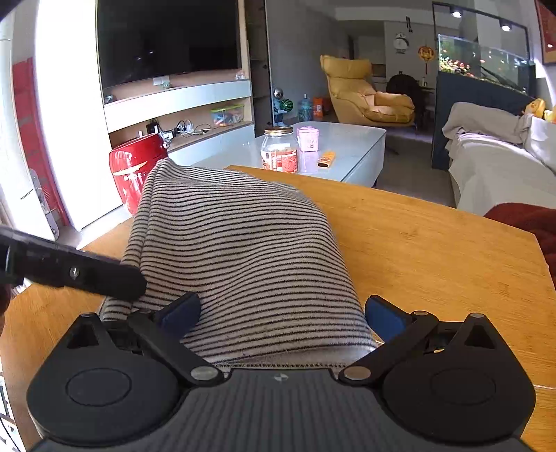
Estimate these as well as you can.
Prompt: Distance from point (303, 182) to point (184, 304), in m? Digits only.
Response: 0.353

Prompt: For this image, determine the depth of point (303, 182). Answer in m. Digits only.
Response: 0.429

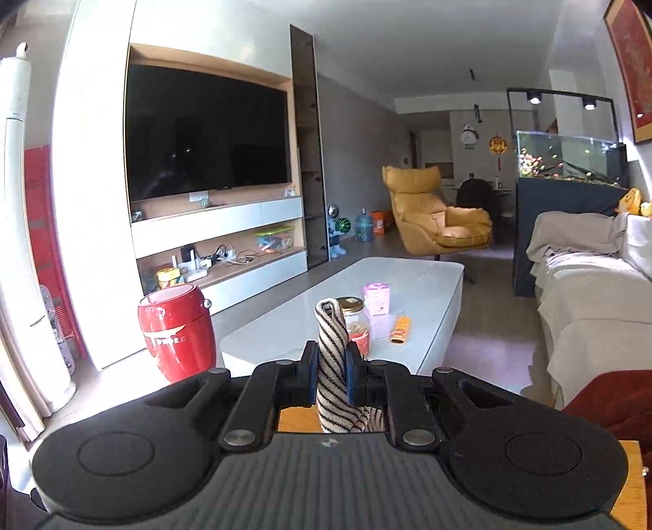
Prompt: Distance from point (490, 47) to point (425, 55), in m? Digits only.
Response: 0.963

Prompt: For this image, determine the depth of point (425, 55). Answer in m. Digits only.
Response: 3.193

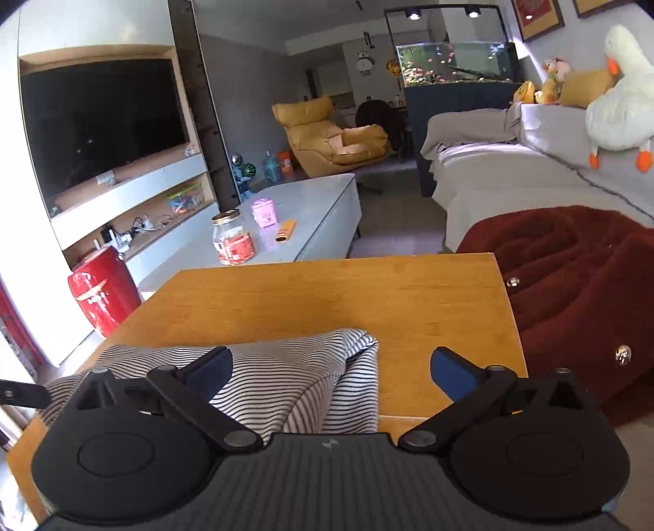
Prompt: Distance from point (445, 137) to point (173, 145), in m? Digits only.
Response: 2.349

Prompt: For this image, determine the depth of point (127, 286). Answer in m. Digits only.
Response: 0.944

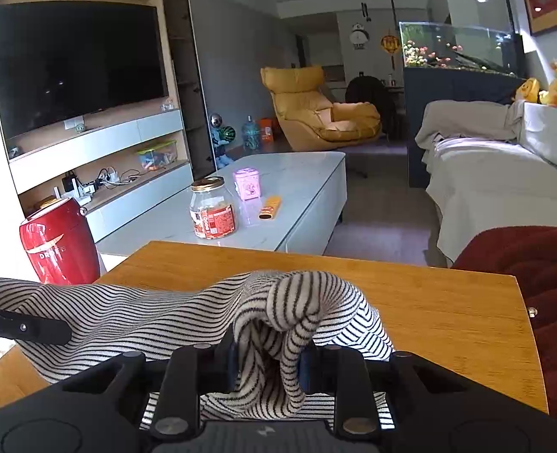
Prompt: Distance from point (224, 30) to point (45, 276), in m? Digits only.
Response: 3.892

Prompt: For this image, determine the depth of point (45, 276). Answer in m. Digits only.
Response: 0.857

